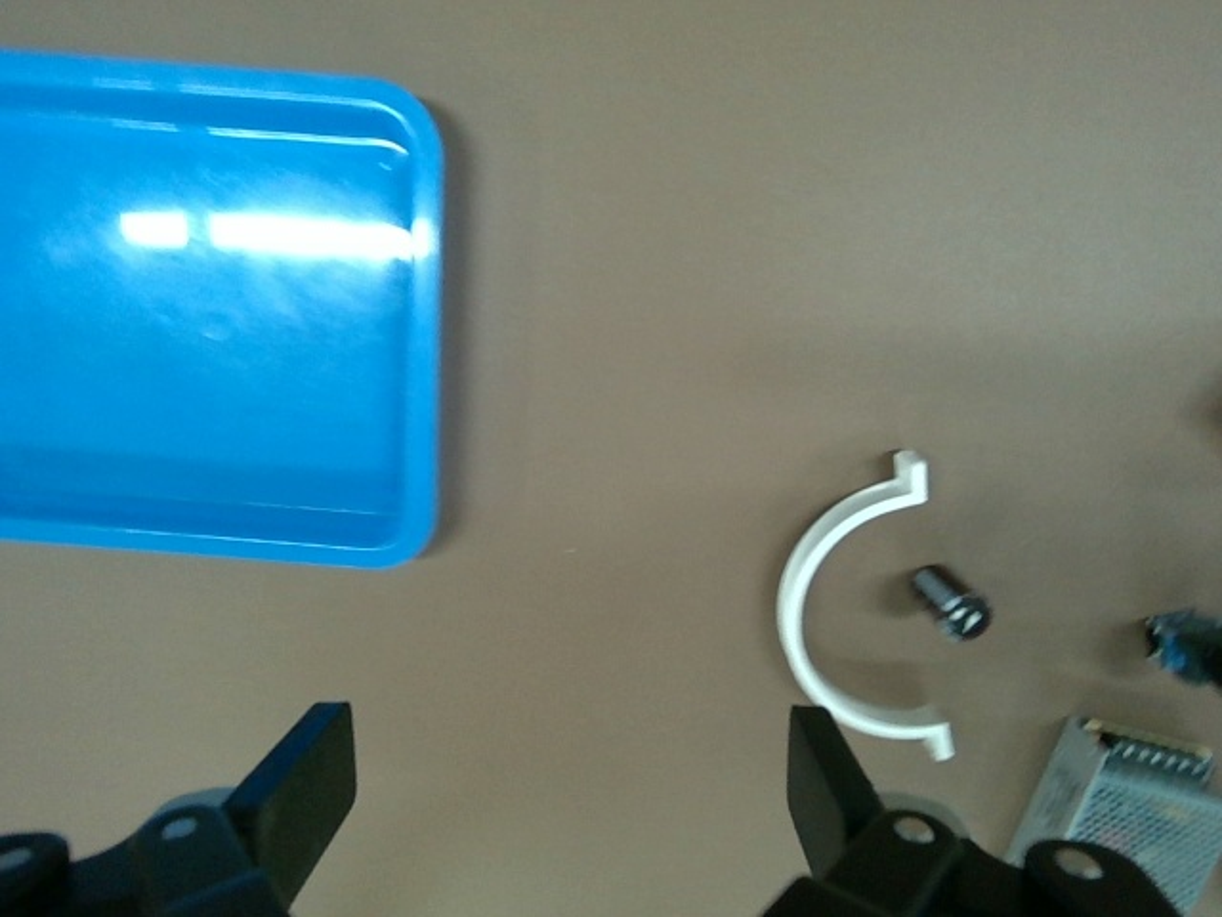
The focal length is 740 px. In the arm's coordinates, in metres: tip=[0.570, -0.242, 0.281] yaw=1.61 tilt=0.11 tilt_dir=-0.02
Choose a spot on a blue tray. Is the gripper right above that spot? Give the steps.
Blue tray: pixel (222, 234)
Spot straight below the gripper: (603, 475)
Offset right in the picture: about -0.213 m
Offset up in the picture: about 0.144 m
Picture right, in the arm's axes = (cos(yaw), sin(yaw)) = (cos(1.61), sin(1.61)) = (-0.039, 0.999)
Picture up, in the arm's axes = (-sin(yaw), cos(yaw)) = (-0.999, -0.039)
Move = offset right * picture right + offset up * picture up = -0.213 * (-0.039, 0.999) + 0.144 * (-0.999, -0.039) = (-0.136, -0.218) m
Goal = tip + move = (0.570, -0.242) + (-0.136, -0.218) = (0.434, -0.460) m
Length of the move = sqrt((-0.136)^2 + (-0.218)^2) = 0.257 m
Lined up (within 0.02 m)? 0.257 >= 0.02, so no
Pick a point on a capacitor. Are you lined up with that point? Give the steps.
Capacitor: pixel (961, 610)
Spot straight below the gripper: (603, 475)
Offset right in the picture: about 0.199 m
Offset up in the picture: about -0.070 m
Picture right, in the arm's axes = (cos(yaw), sin(yaw)) = (cos(1.61), sin(1.61)) = (-0.039, 0.999)
Picture up, in the arm's axes = (-sin(yaw), cos(yaw)) = (-0.999, -0.039)
Move = offset right * picture right + offset up * picture up = 0.199 * (-0.039, 0.999) + (-0.070) * (-0.999, -0.039) = (0.062, 0.202) m
Goal = tip + move = (0.570, -0.242) + (0.062, 0.202) = (0.632, -0.040) m
Length of the move = sqrt(0.062^2 + 0.202^2) = 0.211 m
Lined up (within 0.02 m)? 0.211 >= 0.02, so no
